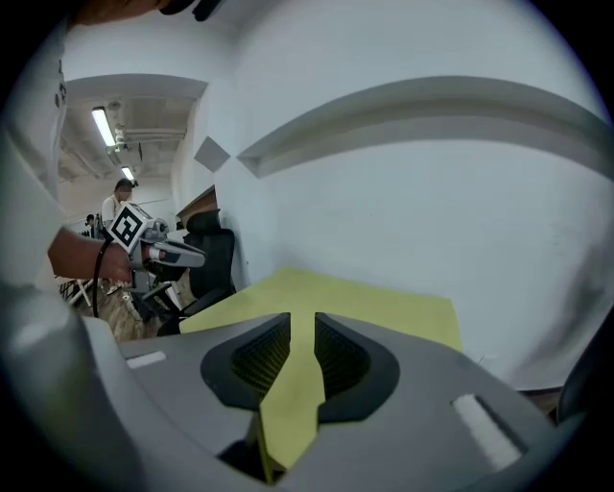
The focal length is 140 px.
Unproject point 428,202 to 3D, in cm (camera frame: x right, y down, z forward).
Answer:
(43.8, -14.4, 42.1)

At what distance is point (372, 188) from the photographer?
21.22 inches

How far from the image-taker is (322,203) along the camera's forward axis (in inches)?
27.74

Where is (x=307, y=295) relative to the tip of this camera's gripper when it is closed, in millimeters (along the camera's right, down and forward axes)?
(10, 158, 447)

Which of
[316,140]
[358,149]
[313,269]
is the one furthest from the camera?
[313,269]

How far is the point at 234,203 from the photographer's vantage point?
2.929 ft

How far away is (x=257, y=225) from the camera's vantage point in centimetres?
102.0

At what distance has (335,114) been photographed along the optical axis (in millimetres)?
475

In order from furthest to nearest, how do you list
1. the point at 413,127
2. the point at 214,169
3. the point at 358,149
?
1. the point at 214,169
2. the point at 358,149
3. the point at 413,127

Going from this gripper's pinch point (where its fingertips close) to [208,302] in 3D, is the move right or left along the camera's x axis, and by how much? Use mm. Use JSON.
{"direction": "left", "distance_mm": 529}

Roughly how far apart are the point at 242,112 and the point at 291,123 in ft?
1.576

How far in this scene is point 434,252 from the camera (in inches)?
17.42

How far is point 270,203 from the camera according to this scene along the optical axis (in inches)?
37.62

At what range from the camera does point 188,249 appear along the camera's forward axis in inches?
9.60

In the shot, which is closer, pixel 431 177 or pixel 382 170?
pixel 431 177

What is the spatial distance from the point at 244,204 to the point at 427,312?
109.9 cm

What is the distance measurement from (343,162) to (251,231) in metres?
0.741

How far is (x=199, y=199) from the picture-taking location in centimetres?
199.5

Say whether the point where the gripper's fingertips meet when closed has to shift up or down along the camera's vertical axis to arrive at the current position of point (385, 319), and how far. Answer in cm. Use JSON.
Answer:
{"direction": "down", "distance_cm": 17.9}

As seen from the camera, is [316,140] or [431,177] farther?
[316,140]

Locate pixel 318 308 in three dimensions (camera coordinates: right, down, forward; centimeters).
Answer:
(4.2, 22.7, 46.7)

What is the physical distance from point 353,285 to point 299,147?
743mm

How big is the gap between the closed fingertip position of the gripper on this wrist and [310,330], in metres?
0.337

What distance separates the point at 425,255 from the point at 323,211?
1.614 ft

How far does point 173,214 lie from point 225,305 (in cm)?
691.4

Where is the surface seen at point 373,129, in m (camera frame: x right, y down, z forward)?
(0.269, -0.452, 0.461)

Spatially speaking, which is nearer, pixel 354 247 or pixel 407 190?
pixel 407 190
